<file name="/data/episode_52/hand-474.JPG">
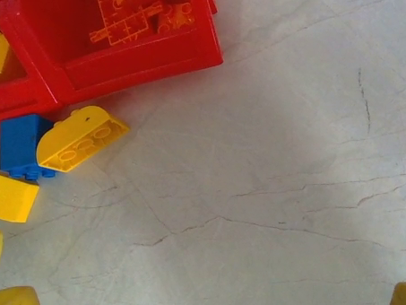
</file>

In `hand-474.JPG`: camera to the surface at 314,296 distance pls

21.3 cm, roughly.

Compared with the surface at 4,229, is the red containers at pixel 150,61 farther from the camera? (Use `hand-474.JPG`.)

no

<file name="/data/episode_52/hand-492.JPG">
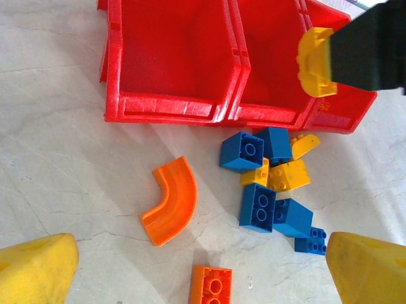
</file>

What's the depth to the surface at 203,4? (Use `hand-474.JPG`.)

It's roughly 21.5 cm from the lens.

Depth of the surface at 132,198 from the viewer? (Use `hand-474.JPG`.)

26.1 cm, roughly.

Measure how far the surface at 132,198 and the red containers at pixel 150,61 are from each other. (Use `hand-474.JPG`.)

I get 9.9 cm.

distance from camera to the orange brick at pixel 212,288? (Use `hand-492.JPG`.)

The depth is 22.9 cm.

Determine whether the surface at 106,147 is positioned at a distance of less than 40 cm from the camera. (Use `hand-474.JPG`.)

yes

